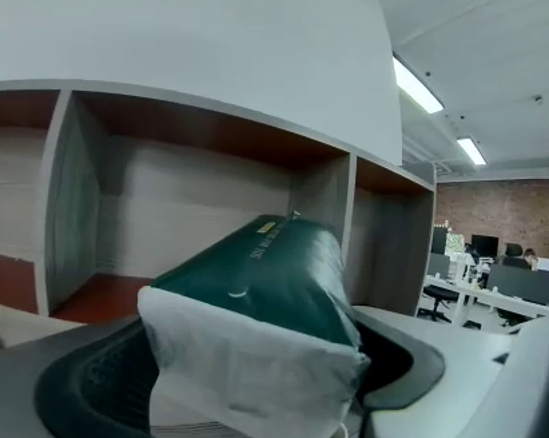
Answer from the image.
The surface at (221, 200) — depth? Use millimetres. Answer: 300mm
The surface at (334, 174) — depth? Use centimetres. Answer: 26.1cm
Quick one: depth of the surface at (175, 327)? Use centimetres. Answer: 7.1cm
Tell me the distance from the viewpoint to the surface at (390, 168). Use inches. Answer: 11.1in
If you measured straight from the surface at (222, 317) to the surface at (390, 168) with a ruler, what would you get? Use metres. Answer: 0.309m
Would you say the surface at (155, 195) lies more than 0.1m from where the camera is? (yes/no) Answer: Yes
